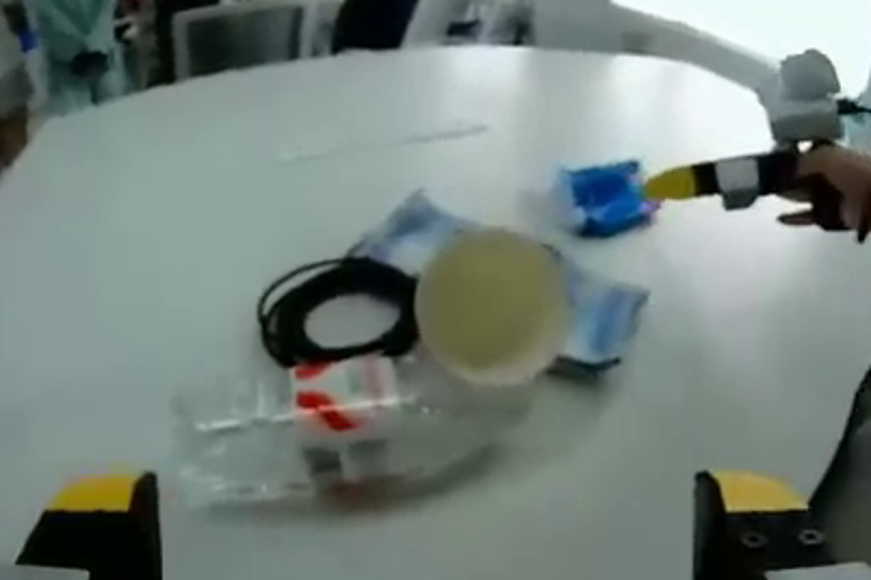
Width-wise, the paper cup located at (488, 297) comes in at 6.9 cm.
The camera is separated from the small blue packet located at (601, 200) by 43.5 cm.
